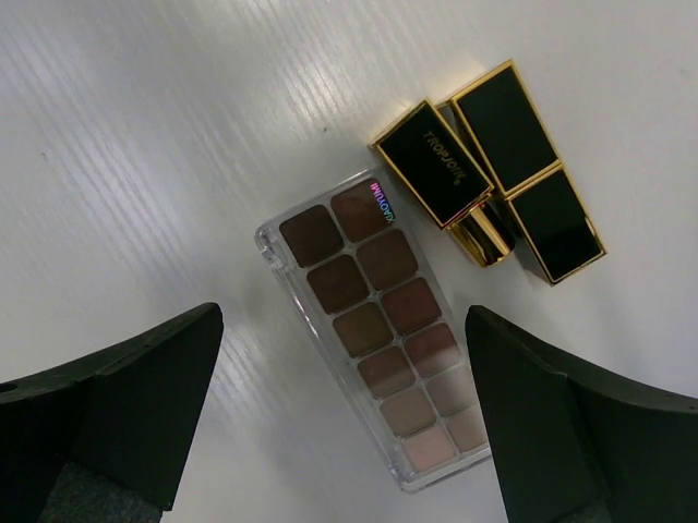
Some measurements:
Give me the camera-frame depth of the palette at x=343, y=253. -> 16.2 centimetres
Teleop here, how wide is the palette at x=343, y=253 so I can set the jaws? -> 5.3 centimetres
